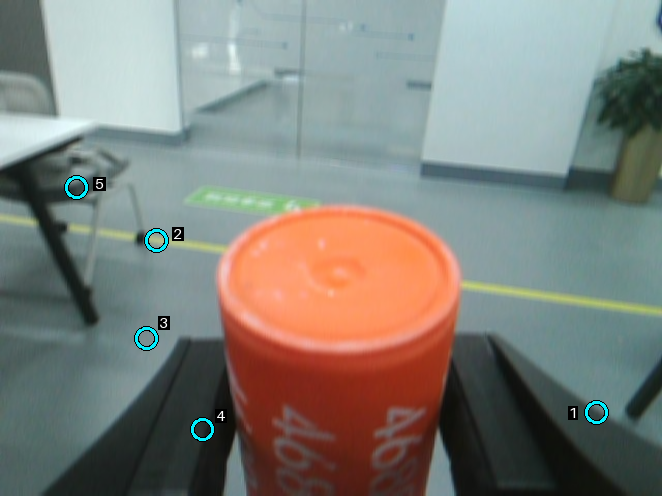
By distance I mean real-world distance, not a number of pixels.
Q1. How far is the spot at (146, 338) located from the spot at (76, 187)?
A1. Around 0.6 m

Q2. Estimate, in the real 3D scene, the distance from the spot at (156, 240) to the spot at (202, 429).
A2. Around 2.5 m

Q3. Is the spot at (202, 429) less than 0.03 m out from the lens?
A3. No

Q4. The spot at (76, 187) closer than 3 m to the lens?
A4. Yes

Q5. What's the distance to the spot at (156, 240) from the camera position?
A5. Around 2.5 m

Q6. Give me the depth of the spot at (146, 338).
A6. Around 1.8 m

